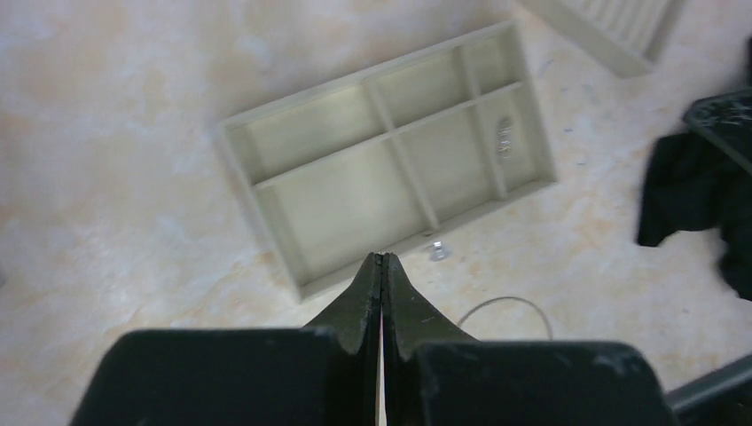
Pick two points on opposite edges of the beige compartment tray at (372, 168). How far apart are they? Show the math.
Real size ~ 23.3 cm
Opposite edges: (260, 210), (538, 110)
Apparent size = sqrt((538 - 260)**2 + (210 - 110)**2) = 295 px
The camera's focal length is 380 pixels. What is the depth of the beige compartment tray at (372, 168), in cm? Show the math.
Distance = focal length * real size / apparent size = 380 * 23.3 / 295 = 30.0 cm
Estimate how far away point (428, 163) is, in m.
0.31
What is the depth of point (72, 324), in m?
0.25
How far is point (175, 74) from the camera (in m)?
0.25
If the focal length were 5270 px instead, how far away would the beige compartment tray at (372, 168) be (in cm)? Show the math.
Distance = focal length * real size / apparent size = 5270 * 23.3 / 295 = 416.2 cm
